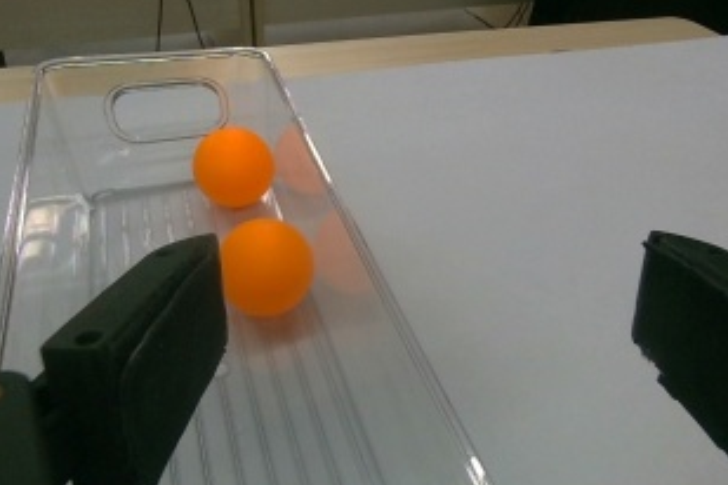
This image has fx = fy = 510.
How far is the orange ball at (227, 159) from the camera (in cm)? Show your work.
True span ~ 3.8 cm
Endpoints: (205, 138), (262, 194)
Span in the image = sqrt((262 - 205)**2 + (194 - 138)**2) = 80 px
Distance = focal length * true span / span in the image = 510 * 3.8 / 80 = 24.2 cm
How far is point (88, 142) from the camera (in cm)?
25.4
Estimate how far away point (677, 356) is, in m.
0.083
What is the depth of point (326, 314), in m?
0.228
